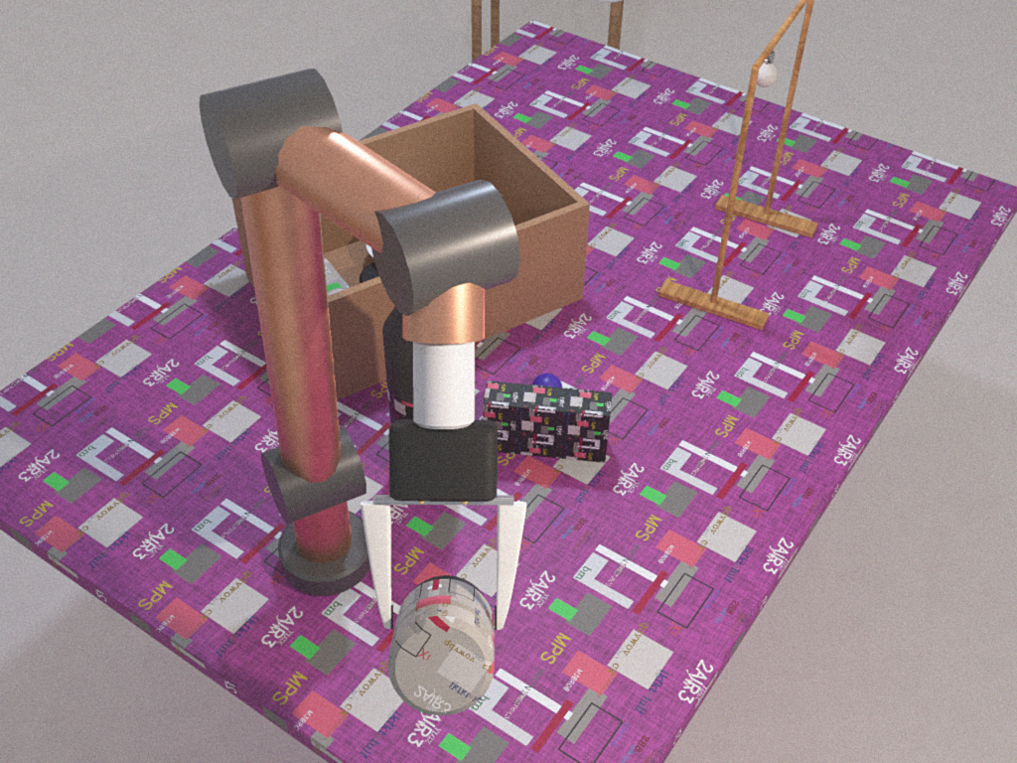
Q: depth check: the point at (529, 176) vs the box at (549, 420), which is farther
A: The point at (529, 176).
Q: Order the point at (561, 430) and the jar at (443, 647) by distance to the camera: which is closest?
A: The jar at (443, 647).
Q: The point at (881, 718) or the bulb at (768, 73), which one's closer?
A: The bulb at (768, 73).
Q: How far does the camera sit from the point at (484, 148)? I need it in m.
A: About 1.8 meters.
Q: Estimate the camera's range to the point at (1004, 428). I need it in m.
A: About 2.6 meters.
